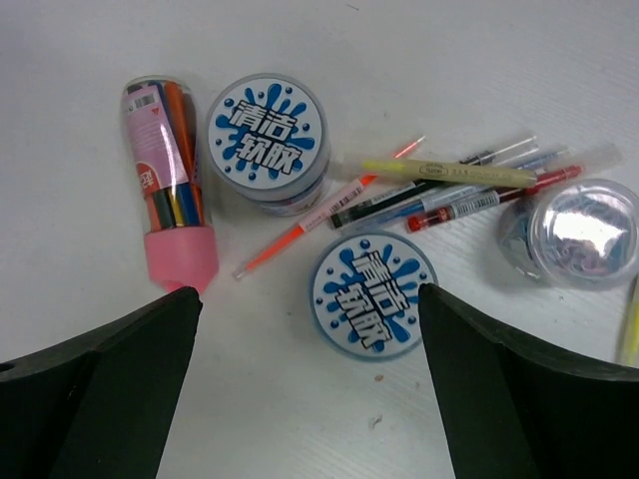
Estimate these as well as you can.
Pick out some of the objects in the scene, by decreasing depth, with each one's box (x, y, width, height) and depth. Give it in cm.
- orange pen: [234, 136, 191, 144]; 25.5 cm
- black pen: [330, 133, 208, 96]; 25.5 cm
- blue pen: [339, 148, 228, 86]; 24.9 cm
- red pen: [407, 145, 214, 88]; 24.9 cm
- yellow pen: [359, 159, 178, 29]; 24.3 cm
- orange pen: [164, 81, 40, 143]; 23.5 cm
- blue pen: [148, 81, 52, 145]; 23.0 cm
- yellow pen: [167, 186, 18, 41]; 22.7 cm
- orange pen: [145, 195, 17, 38]; 22.7 cm
- clear plastic jar: [497, 179, 142, 111]; 20.6 cm
- clear plastic jar: [207, 74, 123, 142]; 19.7 cm

